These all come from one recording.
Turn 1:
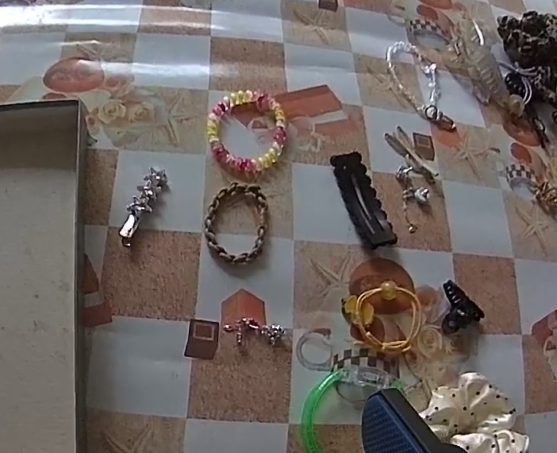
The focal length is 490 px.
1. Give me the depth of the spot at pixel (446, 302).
36.1 cm
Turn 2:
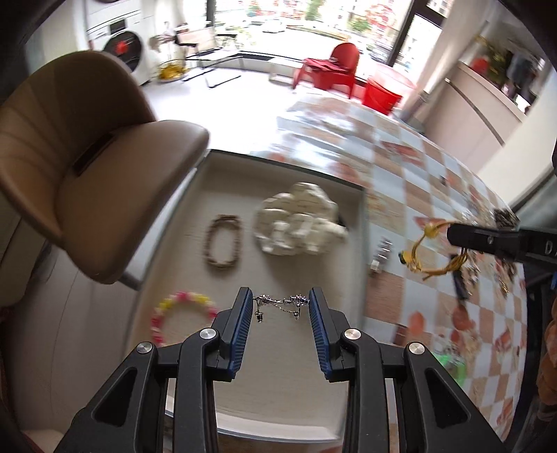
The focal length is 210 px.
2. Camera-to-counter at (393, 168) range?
34.3 cm
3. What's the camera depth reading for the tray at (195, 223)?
23.7 cm
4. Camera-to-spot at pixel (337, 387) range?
17.8 cm
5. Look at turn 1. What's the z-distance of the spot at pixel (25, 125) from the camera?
33.2 cm
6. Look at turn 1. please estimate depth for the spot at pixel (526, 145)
44.5 cm
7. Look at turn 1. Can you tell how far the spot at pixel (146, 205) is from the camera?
33.4 cm
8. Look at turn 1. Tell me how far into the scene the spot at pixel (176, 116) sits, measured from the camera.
37.9 cm
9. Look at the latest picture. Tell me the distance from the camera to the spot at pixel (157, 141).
46.1 cm
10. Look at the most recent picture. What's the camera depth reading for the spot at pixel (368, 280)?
24.0 cm
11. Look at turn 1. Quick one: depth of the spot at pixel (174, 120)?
37.6 cm
